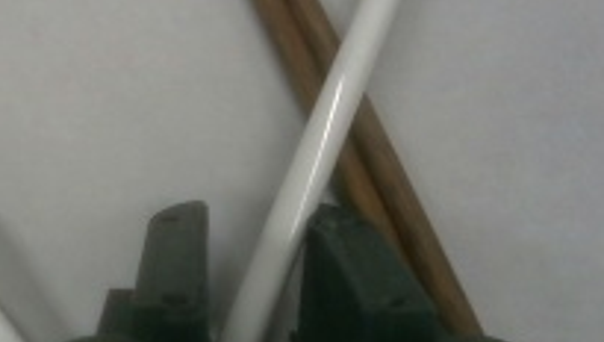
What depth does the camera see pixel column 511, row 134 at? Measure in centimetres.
It's roughly 12 centimetres from the lens.
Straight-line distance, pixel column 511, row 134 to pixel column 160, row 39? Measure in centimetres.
Around 6 centimetres.
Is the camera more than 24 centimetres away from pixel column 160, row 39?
No.
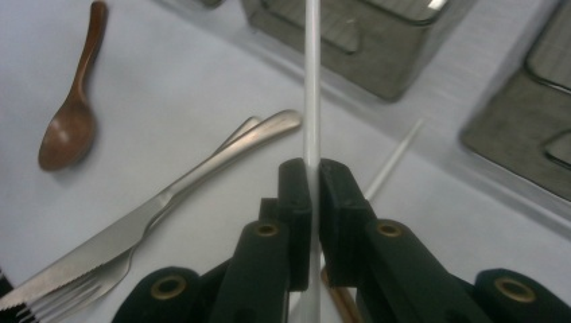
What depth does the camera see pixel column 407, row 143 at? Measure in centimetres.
It's roughly 20 centimetres from the lens.
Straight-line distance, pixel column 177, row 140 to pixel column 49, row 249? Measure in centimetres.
Around 12 centimetres.
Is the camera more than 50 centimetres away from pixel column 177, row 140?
No.
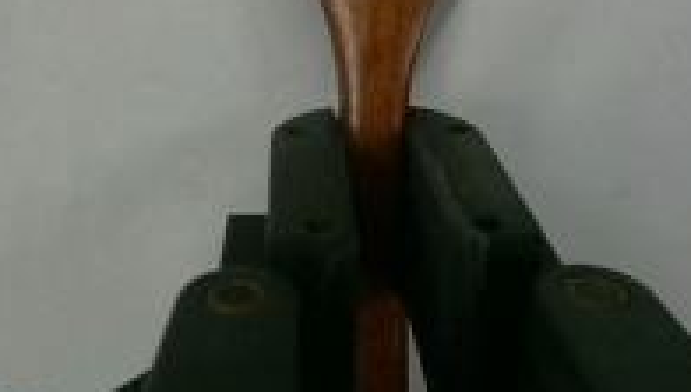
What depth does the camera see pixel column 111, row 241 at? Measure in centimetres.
It's roughly 12 centimetres from the lens.
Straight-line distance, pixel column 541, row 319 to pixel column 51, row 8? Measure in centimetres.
Around 8 centimetres.
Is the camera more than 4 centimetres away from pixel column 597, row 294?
Yes.
